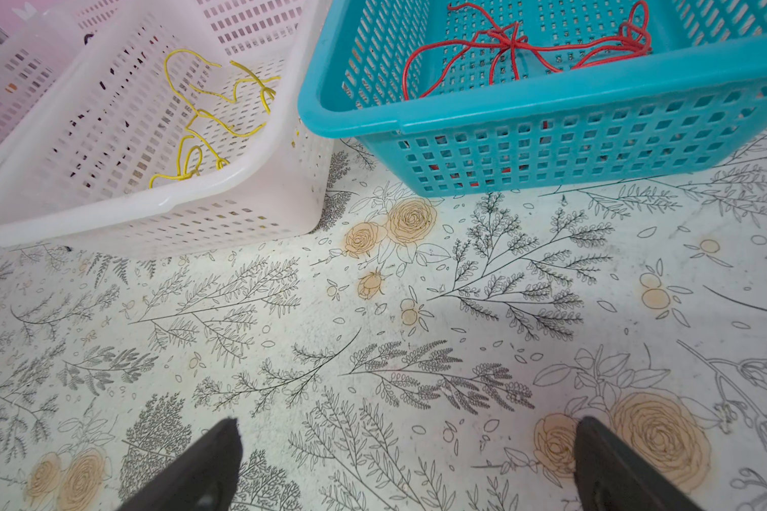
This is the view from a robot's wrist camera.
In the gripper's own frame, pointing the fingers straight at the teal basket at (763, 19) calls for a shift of 19.2cm right and 10.6cm up.
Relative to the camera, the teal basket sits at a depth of 18.1cm.
